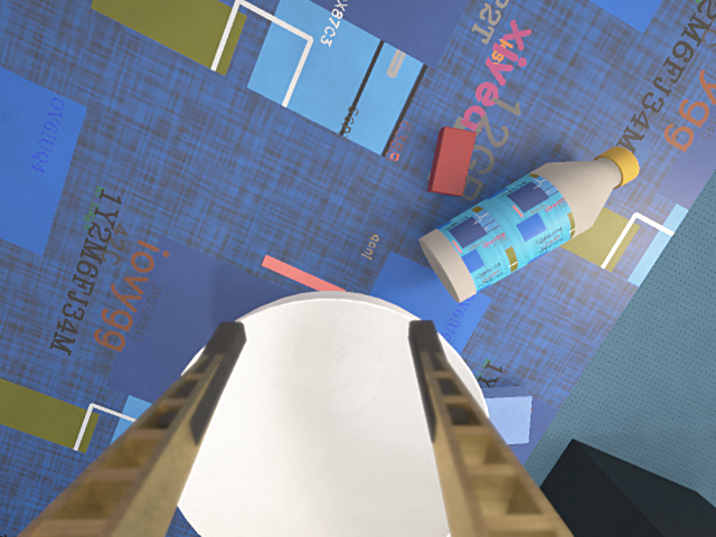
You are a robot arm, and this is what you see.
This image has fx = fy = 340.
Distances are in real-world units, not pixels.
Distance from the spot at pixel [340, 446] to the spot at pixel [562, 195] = 28.8 cm
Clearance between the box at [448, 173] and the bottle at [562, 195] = 1.2 cm
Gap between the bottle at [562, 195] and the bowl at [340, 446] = 3.6 cm
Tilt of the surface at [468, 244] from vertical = 61°
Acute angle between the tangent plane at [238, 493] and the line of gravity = 20°
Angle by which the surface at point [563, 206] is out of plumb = 81°
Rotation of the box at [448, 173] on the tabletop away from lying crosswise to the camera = 80°
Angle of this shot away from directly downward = 12°
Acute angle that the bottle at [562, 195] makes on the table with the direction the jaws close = 31°
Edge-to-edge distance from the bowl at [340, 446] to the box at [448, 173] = 10.3 cm
